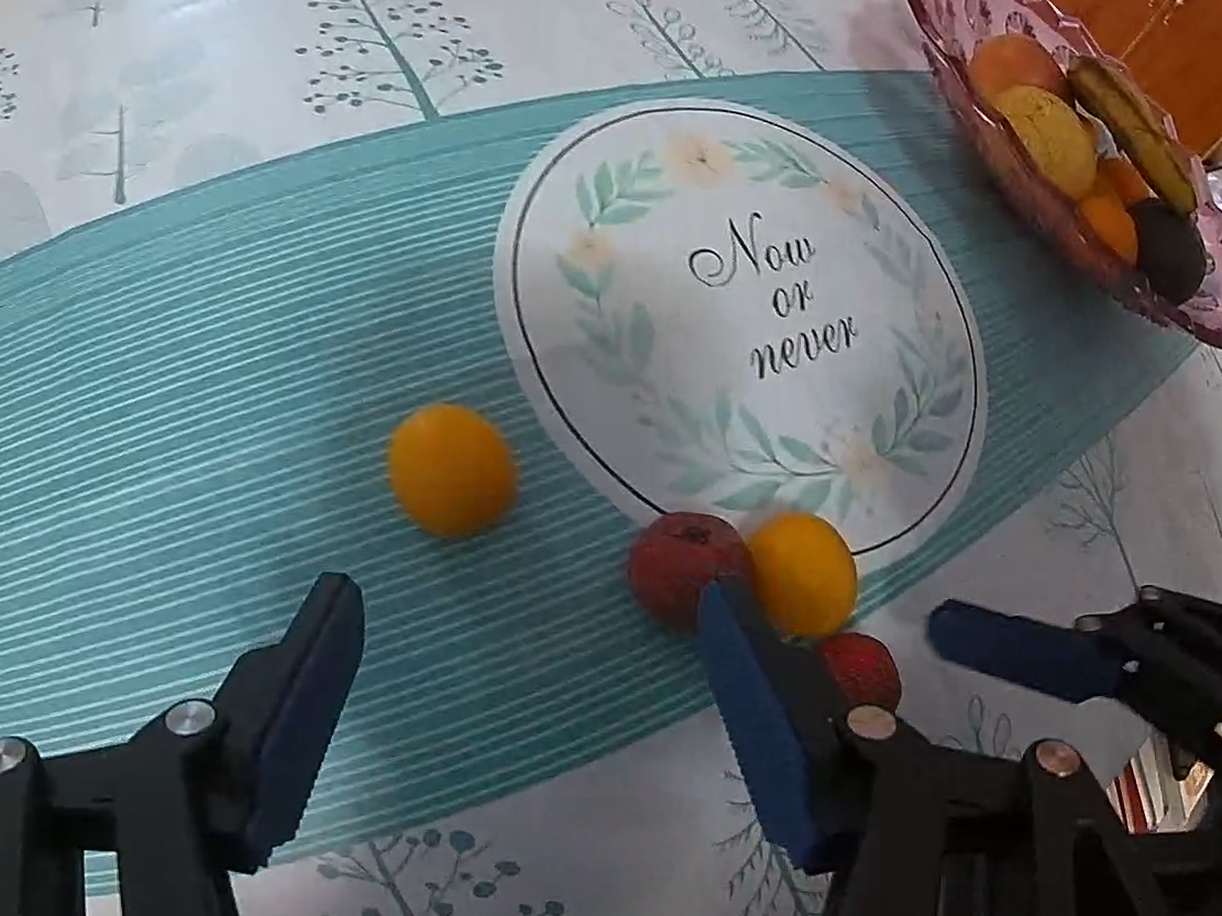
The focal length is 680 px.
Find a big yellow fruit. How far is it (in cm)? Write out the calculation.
Pixel: (449, 462)
Edges: (420, 408), (480, 529)
Size in the image = sqrt((480 - 420)^2 + (529 - 408)^2) = 135 px
Actual size: about 3.5 cm
Distance = focal length * actual size / size in the image = 680 * 3.5 / 135 = 17.6 cm
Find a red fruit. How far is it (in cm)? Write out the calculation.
Pixel: (681, 552)
Edges: (639, 603), (733, 527)
Size in the image = sqrt((733 - 639)^2 + (603 - 527)^2) = 121 px
Actual size: about 3.2 cm
Distance = focal length * actual size / size in the image = 680 * 3.2 / 121 = 18.0 cm
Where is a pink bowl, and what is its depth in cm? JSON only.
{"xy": [962, 1], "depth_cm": 28.7}
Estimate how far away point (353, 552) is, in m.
0.185
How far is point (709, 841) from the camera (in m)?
0.163
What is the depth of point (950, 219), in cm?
26.9
